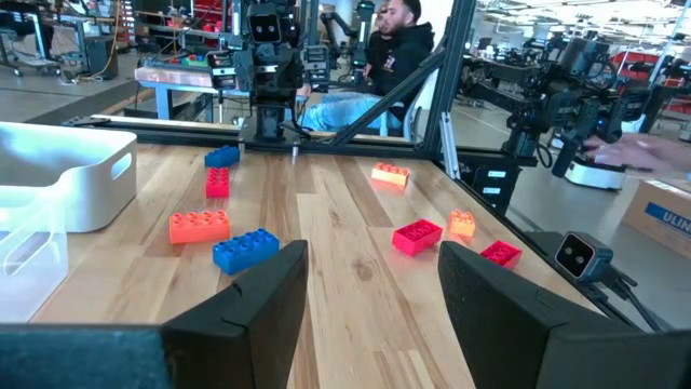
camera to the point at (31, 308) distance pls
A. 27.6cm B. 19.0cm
A
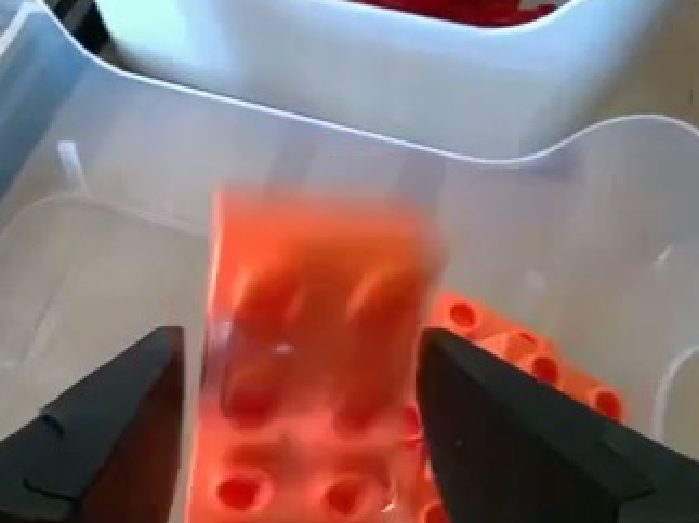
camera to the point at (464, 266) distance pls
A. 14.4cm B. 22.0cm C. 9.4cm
B
